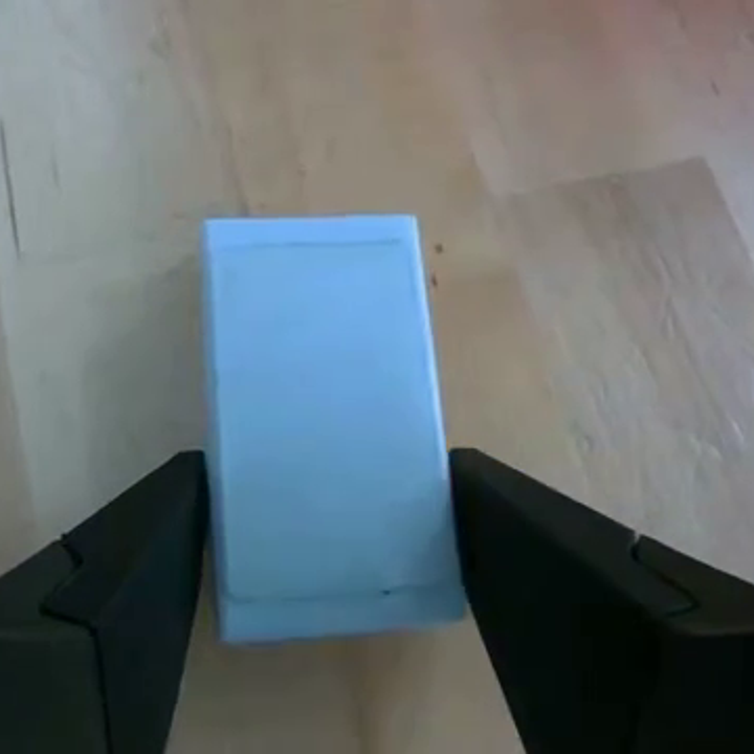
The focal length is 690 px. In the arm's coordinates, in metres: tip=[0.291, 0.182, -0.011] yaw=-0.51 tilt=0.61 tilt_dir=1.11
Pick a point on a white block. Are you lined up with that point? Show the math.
White block: at (319, 409)
Going straight down, the gripper lands at: (342, 493)
Error right in the image ≈ -0.004 m
Error up in the image ≈ 0.010 m
Image right, in the arm's axes = (cos(yaw), sin(yaw)) = (cos(-0.51), sin(-0.51)) = (0.873, -0.488)
Image up, in the arm's axes = (-sin(yaw), cos(yaw)) = (0.488, 0.873)
Move = error right × image right + error up × image up = -0.004 × (0.873, -0.488) + 0.010 × (0.488, 0.873) = (0.001, 0.011) m
New position = tip + move = (0.291, 0.182) + (0.001, 0.011) = (0.292, 0.193) m
Distance to move = √(0.001² + 0.011²) = 0.011 m
Lined up (within 0.02 m)? 0.011 < 0.02, so yes
